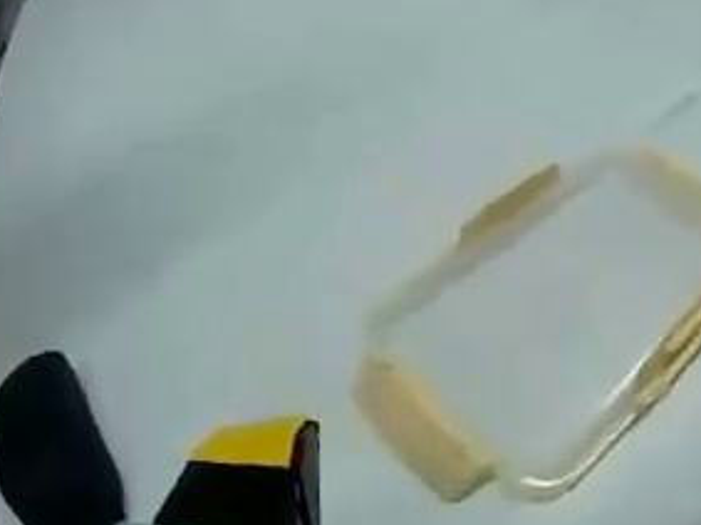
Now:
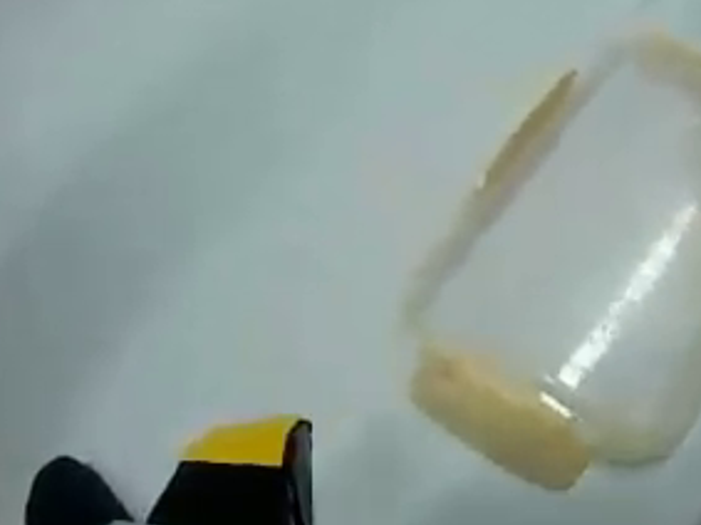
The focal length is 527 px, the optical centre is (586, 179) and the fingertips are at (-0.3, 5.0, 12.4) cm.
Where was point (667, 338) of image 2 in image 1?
[584, 402]
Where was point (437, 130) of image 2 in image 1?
[439, 192]
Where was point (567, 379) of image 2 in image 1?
[486, 415]
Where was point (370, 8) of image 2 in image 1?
[418, 82]
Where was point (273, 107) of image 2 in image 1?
[314, 142]
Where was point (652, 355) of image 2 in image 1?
[566, 414]
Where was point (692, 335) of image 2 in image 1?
[606, 404]
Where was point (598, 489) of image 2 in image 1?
[493, 512]
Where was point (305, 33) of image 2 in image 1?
[359, 89]
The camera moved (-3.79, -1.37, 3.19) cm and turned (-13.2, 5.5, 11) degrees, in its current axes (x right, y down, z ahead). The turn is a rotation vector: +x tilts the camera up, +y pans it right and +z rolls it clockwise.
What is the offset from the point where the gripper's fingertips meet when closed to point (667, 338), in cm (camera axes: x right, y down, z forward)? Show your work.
Match in image 1: (584, 402)
Lens distortion: noticeable, but triangulation still works here
Without the rotation = (584, 402) rotated by (13.2, -5.5, -11) degrees = (564, 272)
Disparity in x = 564 − 667 = -103 px
Pixels from centre = 564 − 586 = -22 px
Depth = (focal length × move right − pixels from centre × move ahead) / disparity = (527 × (-3.79) − (-22) × 3.19) / (-103) = (-1997.33 − (-70.18)) / (-103) = -1927.15 / (-103) = 18.7 cm
Right of the camera ≈ 3.0 cm
Down from the camera ≈ 5.9 cm
Offset = (right, down, depth) − fingertips = (3.0, 5.9, 18.7) − (-0.3, 5.0, 12.4) = (3.3, 0.9, 6.3) cm
Between the fingers? no
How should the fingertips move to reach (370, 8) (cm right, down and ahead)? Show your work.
Match in image 1: (418, 82)
Lens distortion: too large to triangulate
Estimated depth ≈ 27.2 cm
Right of the camera ≈ -12.4 cm
Down from the camera ≈ -9.8 cm
Offset = (right, down, depth) − fingertips = (-12.4, -9.8, 27.2) − (-0.3, 5.0, 12.4) = (-12.1, -14.8, 14.8) cm
Between the fingers? no
